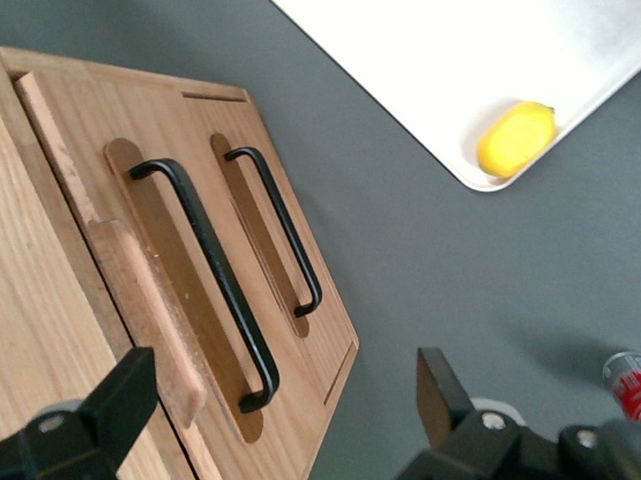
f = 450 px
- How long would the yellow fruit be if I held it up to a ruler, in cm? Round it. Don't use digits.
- Eight centimetres
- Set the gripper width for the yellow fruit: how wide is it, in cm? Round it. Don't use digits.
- Five centimetres
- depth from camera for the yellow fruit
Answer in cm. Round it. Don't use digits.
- Forty-one centimetres
